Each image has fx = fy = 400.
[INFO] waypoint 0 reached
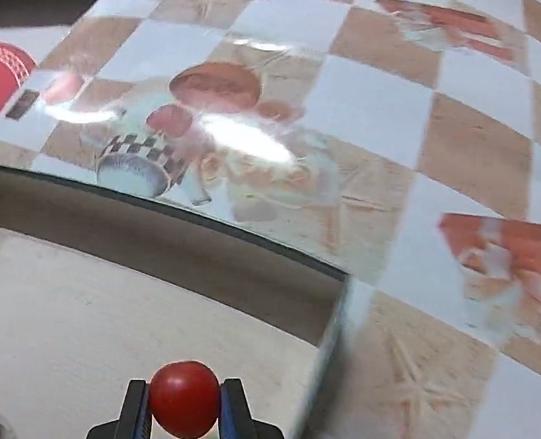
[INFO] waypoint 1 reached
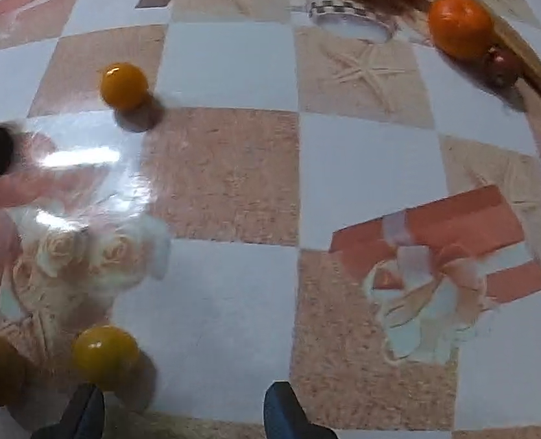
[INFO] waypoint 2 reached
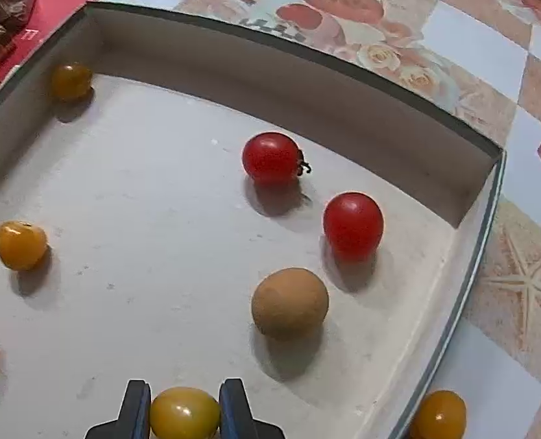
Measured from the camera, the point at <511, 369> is 134 mm away.
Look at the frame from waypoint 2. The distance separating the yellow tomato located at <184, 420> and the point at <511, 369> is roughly 129 mm.
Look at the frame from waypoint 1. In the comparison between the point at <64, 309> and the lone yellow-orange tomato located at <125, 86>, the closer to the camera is the point at <64, 309>.
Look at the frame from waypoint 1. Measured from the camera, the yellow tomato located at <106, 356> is 112 mm away.
